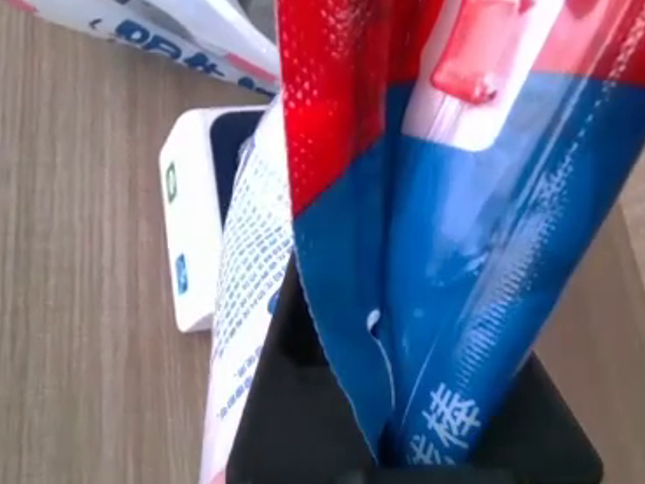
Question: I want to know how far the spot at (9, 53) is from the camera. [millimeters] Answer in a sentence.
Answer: Relative to the camera, the spot at (9, 53) sits at a depth of 276 millimeters.

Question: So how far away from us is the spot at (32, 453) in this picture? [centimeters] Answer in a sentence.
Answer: The camera is separated from the spot at (32, 453) by 23.4 centimeters.

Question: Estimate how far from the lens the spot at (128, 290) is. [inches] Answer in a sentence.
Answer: Measured from the camera, the spot at (128, 290) is 10.5 inches away.

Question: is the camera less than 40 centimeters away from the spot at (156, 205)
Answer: Yes.

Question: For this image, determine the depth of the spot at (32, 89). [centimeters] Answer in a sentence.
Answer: From the lens, the spot at (32, 89) is about 27.6 centimeters away.

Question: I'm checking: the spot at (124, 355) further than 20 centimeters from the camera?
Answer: Yes.

